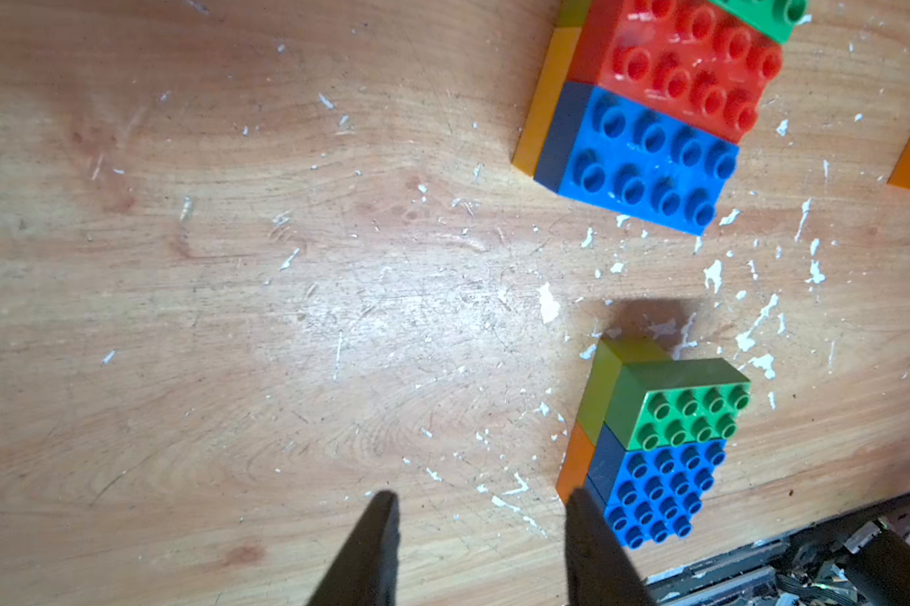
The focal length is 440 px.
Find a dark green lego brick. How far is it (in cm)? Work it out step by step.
Position in the image: (679, 402)
Edge pixels: (607, 411), (750, 393)
Apparent span = sqrt((750 - 607)^2 + (411 - 393)^2) = 144 px
Actual span: about 6.7 cm
Depth = focal length * actual span / apparent span = 440 * 6.7 / 144 = 20.5 cm
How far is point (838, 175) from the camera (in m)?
0.236
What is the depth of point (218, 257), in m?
0.150
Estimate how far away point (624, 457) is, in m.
0.204
